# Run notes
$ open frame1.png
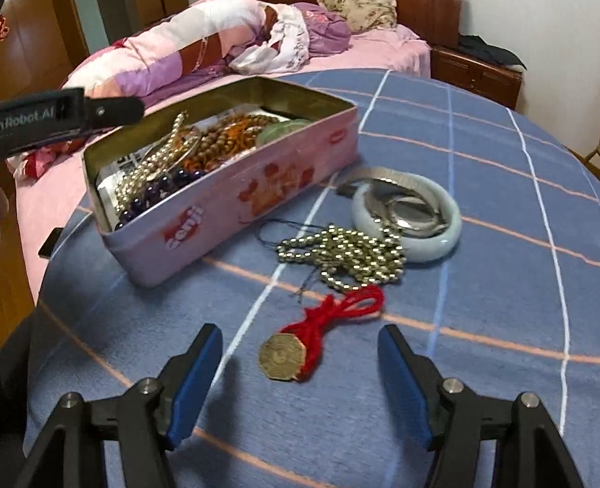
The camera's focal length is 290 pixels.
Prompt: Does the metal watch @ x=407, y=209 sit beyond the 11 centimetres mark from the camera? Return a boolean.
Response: true

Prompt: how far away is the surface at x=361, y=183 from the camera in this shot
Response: 18.6 centimetres

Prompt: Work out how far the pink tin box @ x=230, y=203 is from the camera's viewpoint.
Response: 16.4 centimetres

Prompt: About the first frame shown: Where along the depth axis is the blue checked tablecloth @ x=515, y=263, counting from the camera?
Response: 15.0 centimetres

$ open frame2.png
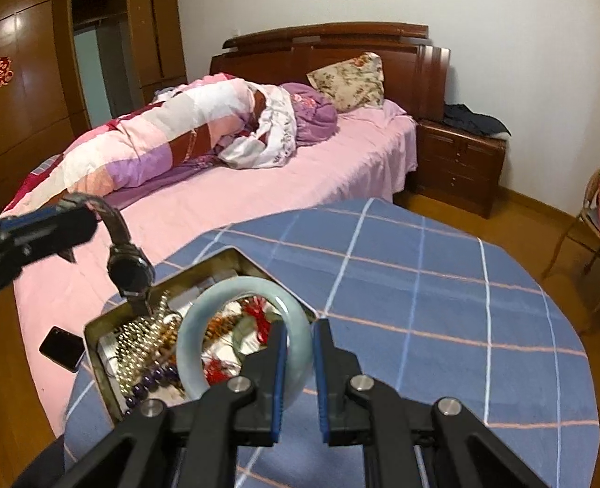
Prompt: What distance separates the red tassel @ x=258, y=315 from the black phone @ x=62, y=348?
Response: 47.7 centimetres

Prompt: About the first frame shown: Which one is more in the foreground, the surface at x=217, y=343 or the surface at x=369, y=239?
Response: the surface at x=217, y=343

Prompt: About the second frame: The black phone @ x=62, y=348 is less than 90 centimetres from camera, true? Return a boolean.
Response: true

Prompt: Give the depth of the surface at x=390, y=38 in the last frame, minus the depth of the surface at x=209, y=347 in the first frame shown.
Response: 131.9 centimetres

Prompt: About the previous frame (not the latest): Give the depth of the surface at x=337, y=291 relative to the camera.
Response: 15.2 centimetres

